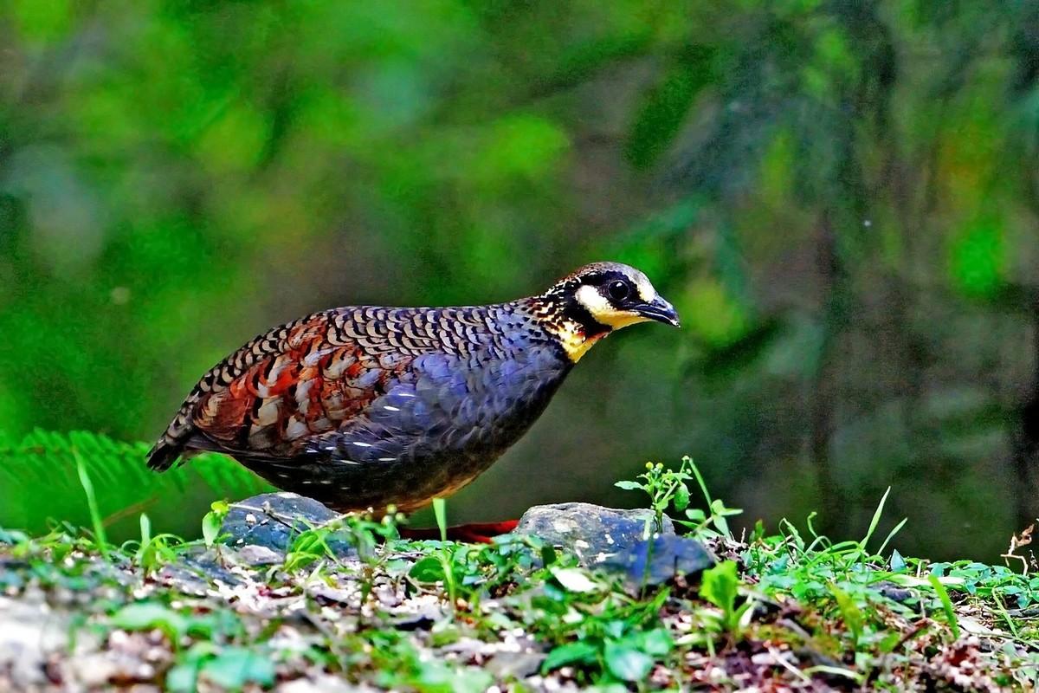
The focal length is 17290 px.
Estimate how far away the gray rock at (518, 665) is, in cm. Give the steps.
Opposite edges: (485, 665), (540, 664)
True span ≈ 2.1 cm
Span in pixels = sqrt((540 - 485)^2 + (665 - 664)^2) = 55 px
Distance = focal length * true span / span in pixels = 17290 * 2.1 / 55 = 660.2 cm
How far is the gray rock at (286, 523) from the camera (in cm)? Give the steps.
Opposite edges: (220, 530), (347, 537)
True span ≈ 4.8 cm
Span in pixels = sqrt((347 - 220)^2 + (537 - 530)^2) = 127 px
Distance = focal length * true span / span in pixels = 17290 * 4.8 / 127 = 653.5 cm
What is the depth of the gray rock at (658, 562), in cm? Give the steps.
Opposite edges: (605, 571), (700, 542)
True span ≈ 3.7 cm
Span in pixels = sqrt((700 - 605)^2 + (571 - 542)^2) = 99 px
Distance = focal length * true span / span in pixels = 17290 * 3.7 / 99 = 646.2 cm
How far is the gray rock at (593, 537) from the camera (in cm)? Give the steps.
Opposite edges: (516, 527), (643, 539)
True span ≈ 4.9 cm
Span in pixels = sqrt((643 - 516)^2 + (539 - 527)^2) = 128 px
Distance = focal length * true span / span in pixels = 17290 * 4.9 / 128 = 661.9 cm
